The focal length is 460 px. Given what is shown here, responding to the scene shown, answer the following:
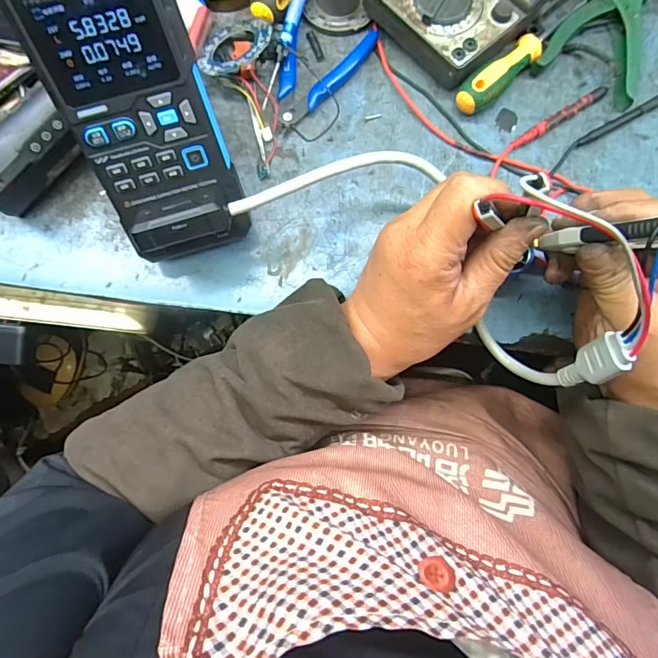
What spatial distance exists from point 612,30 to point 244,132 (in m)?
0.335

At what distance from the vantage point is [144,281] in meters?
0.366

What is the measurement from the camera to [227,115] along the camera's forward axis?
0.381 m

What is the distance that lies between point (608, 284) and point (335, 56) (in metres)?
0.292

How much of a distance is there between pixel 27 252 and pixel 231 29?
0.823 feet

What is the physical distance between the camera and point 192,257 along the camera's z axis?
36.7 cm

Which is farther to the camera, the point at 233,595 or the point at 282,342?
the point at 282,342

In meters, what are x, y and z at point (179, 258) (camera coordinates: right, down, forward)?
(-0.119, -0.058, 0.368)

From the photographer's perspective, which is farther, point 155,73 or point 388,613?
point 155,73

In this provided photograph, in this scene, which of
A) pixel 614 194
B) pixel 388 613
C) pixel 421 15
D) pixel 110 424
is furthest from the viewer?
pixel 421 15

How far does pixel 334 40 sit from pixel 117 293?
28.7 centimetres

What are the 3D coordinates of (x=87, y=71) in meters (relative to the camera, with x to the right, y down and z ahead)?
(-0.140, -0.150, 0.258)

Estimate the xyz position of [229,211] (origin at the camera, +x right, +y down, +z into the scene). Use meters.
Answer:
(-0.066, -0.078, 0.300)

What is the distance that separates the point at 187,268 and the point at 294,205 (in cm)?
10.0

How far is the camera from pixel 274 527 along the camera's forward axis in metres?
0.224

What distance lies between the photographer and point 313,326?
298 millimetres

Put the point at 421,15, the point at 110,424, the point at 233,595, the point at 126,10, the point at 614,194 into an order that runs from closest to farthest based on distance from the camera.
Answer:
the point at 233,595 → the point at 126,10 → the point at 614,194 → the point at 110,424 → the point at 421,15

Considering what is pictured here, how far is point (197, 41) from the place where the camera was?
14.86 inches

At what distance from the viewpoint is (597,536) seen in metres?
0.363

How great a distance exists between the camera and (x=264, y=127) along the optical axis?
1.222 feet

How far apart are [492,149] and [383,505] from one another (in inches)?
11.48

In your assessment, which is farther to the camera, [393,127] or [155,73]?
[393,127]

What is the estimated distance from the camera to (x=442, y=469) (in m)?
0.318
